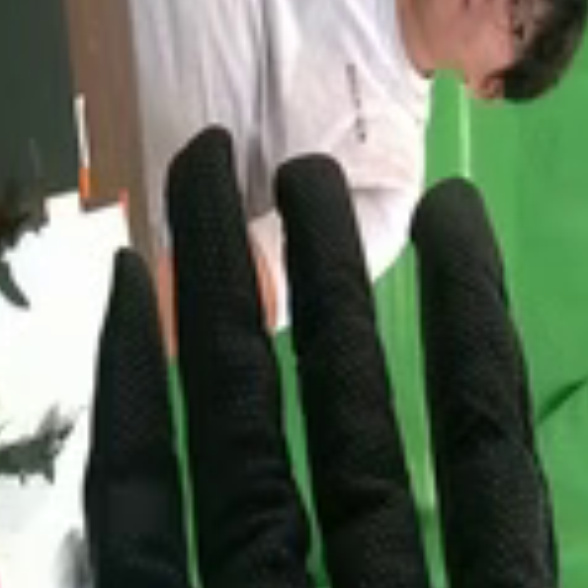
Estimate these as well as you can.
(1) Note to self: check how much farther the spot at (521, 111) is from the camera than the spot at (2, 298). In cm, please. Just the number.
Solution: 104.4
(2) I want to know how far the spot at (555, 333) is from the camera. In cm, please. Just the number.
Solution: 131.3
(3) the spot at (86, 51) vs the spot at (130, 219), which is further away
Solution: spot at (130, 219)
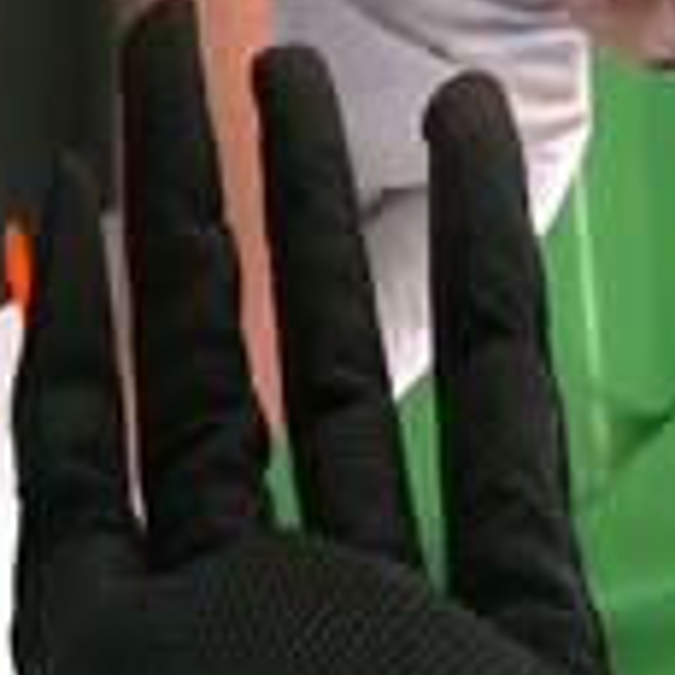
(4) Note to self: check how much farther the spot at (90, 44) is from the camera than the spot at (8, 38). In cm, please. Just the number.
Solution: 6.3
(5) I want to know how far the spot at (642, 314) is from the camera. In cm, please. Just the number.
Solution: 129.3
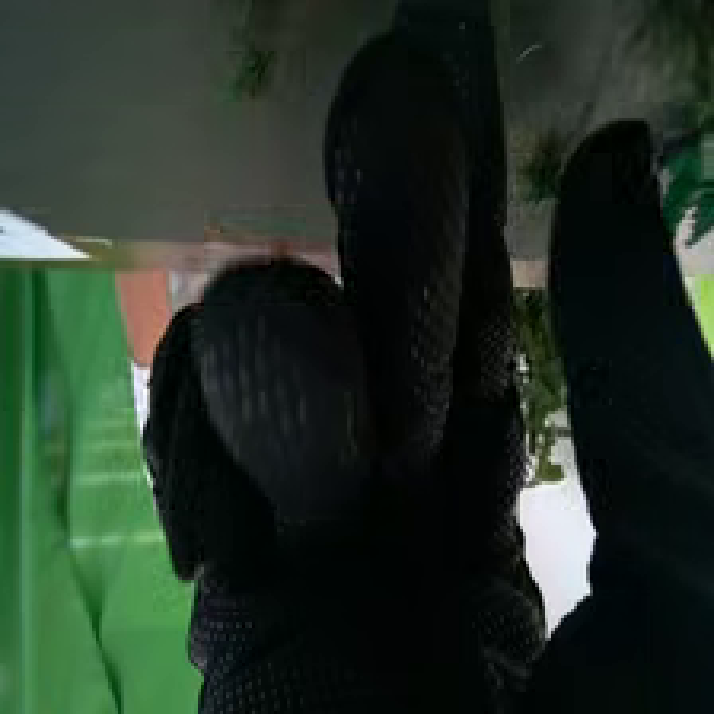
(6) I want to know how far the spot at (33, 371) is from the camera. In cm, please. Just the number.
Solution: 108.5
